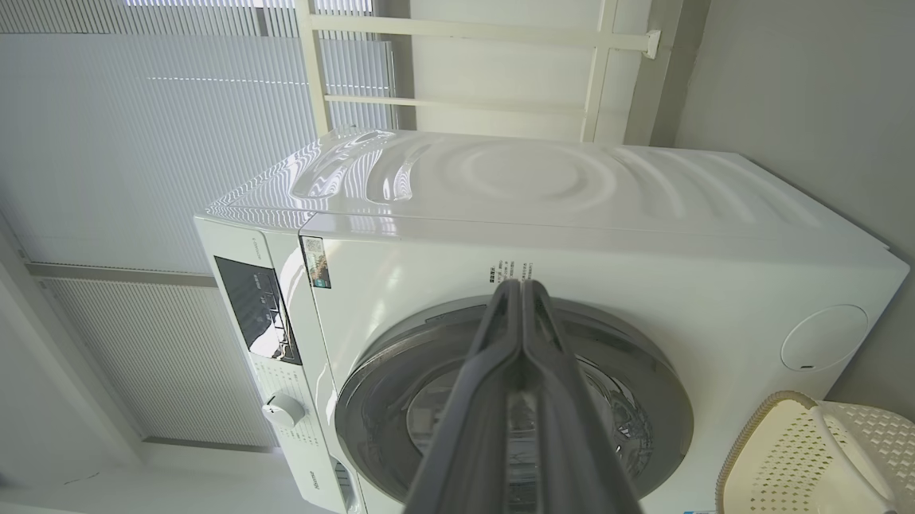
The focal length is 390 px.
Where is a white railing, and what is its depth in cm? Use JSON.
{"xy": [600, 39], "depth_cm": 100.2}
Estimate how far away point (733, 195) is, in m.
0.528
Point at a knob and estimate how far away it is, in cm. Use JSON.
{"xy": [281, 409], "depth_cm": 51.6}
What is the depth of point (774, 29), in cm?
67.0
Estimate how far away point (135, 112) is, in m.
1.182
